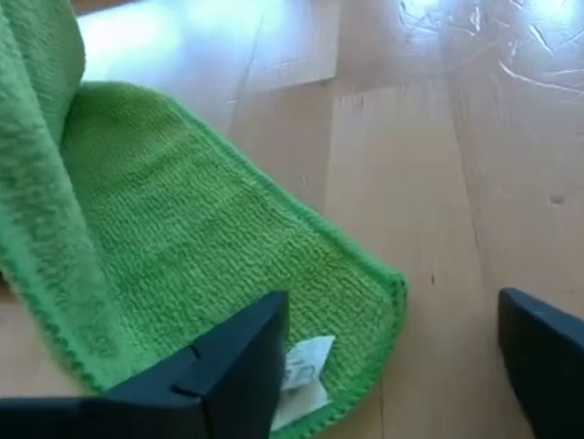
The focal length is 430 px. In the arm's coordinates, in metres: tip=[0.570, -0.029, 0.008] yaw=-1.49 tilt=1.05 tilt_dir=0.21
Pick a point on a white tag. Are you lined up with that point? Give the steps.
White tag: at (300, 367)
Spot straight below the gripper: (388, 315)
Error right in the image ≈ -0.023 m
Error up in the image ≈ -0.011 m
Image right, in the arm's axes = (cos(yaw), sin(yaw)) = (cos(-1.49), sin(-1.49)) = (0.081, -0.997)
Image up, in the arm's axes = (-sin(yaw), cos(yaw)) = (0.997, 0.081)
Move = error right × image right + error up × image up = -0.023 × (0.081, -0.997) + (-0.011) × (0.997, 0.081) = (-0.013, 0.022) m
New position = tip + move = (0.570, -0.029) + (-0.013, 0.022) = (0.557, -0.007) m
Distance to move = √((-0.013)² + 0.022²) = 0.026 m
Lined up (within 0.02 m)? 0.026 ≥ 0.02, so no
